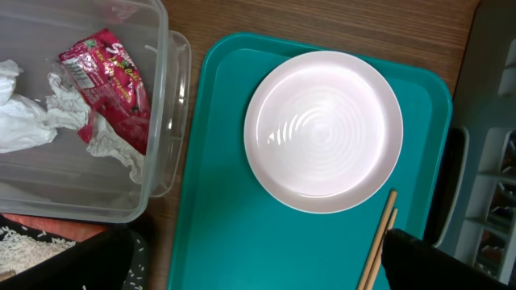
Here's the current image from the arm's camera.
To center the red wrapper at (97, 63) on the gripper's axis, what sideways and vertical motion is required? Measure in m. left: 0.167 m / up: 0.031 m
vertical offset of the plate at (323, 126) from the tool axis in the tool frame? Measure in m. down: 0.045 m
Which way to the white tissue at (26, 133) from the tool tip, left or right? left
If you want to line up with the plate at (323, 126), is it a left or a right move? right
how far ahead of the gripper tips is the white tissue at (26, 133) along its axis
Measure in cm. 18.4 cm
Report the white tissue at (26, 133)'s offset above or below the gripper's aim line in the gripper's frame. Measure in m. down: 0.038 m
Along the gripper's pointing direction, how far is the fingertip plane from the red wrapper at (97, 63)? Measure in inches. 8.2 in
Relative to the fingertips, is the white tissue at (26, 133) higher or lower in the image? higher
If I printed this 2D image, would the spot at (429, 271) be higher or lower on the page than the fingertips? lower
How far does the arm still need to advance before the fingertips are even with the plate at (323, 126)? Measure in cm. 22.4 cm
